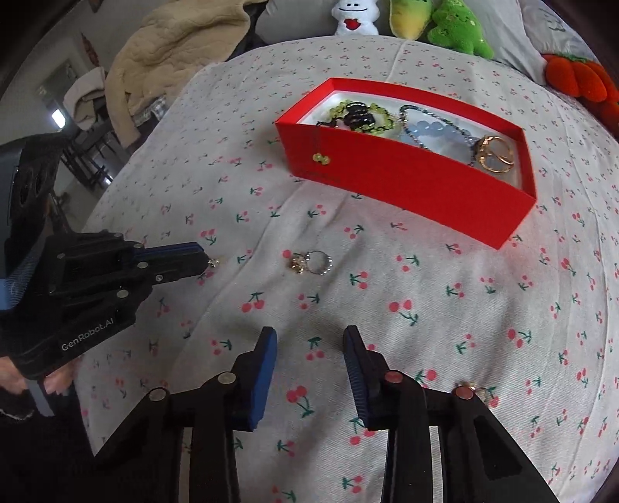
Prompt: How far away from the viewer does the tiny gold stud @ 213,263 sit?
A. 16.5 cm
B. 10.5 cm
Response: A.

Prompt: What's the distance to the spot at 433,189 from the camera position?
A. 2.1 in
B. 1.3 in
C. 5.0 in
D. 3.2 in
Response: C.

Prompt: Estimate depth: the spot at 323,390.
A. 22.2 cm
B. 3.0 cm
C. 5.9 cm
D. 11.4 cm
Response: D.

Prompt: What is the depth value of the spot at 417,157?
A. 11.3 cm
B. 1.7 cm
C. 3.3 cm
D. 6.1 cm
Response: A.

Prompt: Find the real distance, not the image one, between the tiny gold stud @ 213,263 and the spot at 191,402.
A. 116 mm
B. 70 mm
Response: A.

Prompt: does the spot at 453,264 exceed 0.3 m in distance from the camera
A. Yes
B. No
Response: B.

